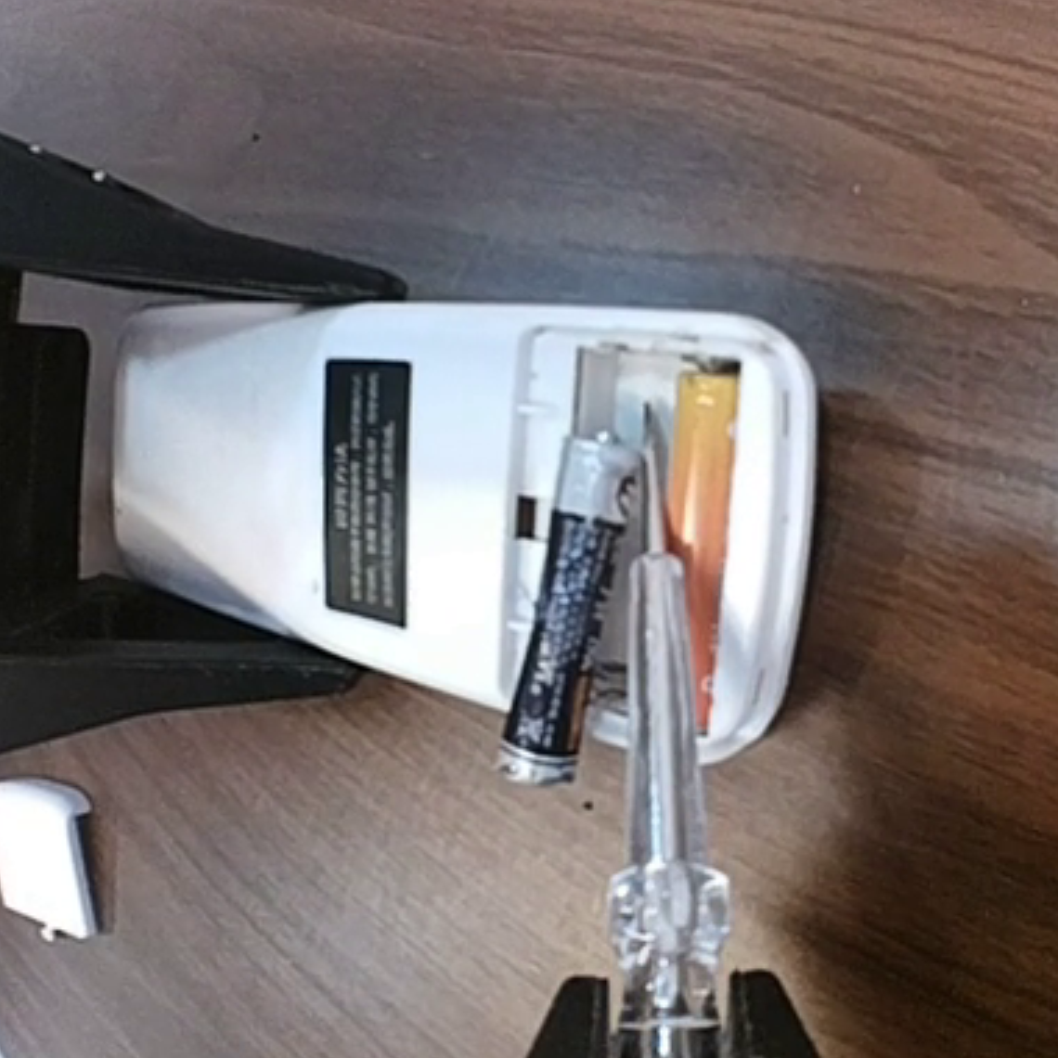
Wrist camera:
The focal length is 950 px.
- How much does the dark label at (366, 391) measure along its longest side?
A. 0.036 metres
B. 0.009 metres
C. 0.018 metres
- A
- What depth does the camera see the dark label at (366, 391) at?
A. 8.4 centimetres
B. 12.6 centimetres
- B
